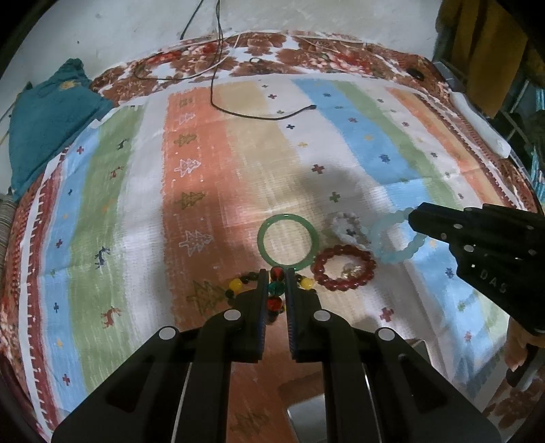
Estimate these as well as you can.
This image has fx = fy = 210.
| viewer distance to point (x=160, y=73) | 44.6 cm |
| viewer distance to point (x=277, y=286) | 12.1 cm |
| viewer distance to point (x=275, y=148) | 32.1 cm |
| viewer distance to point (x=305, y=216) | 26.6 cm |
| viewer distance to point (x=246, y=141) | 32.4 cm |
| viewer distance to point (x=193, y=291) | 20.7 cm |
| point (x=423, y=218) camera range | 13.3 cm |
